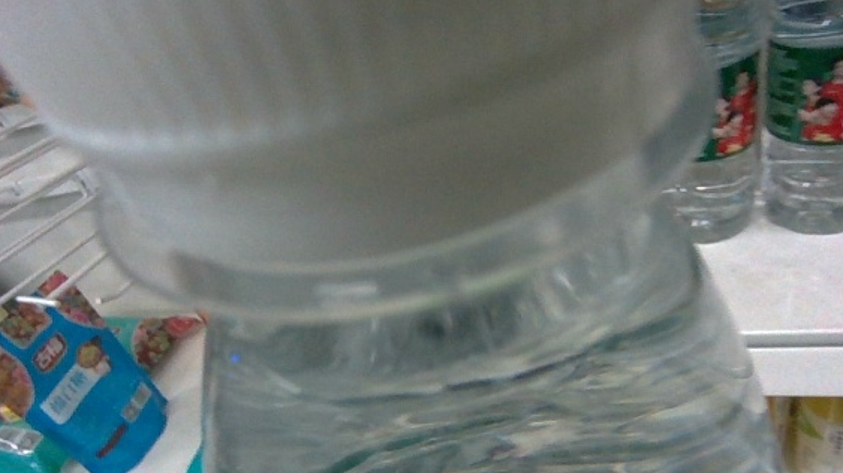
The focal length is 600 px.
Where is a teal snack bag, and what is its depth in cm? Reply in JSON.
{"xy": [57, 367], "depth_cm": 62.0}
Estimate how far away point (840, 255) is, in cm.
35.4
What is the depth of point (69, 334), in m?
0.639
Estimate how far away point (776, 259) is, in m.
0.365
